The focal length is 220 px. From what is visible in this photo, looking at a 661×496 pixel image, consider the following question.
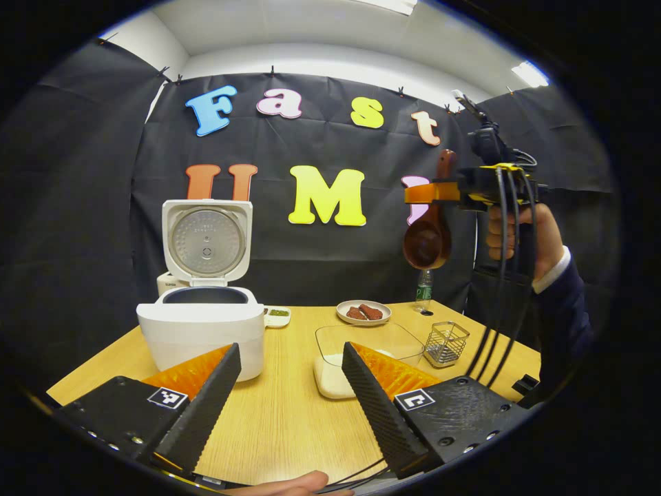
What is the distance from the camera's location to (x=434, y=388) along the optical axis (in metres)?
0.070

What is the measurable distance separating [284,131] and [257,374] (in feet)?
3.198

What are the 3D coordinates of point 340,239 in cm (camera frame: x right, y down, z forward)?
(4.1, -4.0, 89.4)

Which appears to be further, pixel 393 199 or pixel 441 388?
pixel 393 199

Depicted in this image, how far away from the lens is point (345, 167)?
0.889 meters

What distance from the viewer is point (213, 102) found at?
27.74 inches

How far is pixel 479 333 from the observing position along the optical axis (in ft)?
1.791

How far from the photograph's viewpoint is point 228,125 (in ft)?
2.449

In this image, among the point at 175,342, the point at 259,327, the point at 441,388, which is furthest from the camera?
the point at 259,327

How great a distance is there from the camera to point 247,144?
78.2cm

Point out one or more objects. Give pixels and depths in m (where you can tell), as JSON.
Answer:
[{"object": "plate", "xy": [363, 312], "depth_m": 0.720}, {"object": "clear box", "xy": [334, 376]}, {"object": "cooker", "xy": [202, 334], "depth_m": 0.246}, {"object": "table", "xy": [288, 413], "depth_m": 0.241}, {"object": "bottle", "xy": [423, 289], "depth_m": 0.731}, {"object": "wire holder", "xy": [446, 342]}]

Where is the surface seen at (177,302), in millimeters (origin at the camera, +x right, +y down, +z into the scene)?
(-334, 138, 389)

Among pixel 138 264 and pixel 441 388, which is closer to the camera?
pixel 441 388

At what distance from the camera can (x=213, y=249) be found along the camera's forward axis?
0.481 metres

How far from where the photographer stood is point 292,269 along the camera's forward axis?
0.849 m

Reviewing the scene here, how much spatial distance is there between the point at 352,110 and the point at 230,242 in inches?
35.76

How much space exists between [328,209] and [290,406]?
2.543ft

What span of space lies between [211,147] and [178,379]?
0.964 m
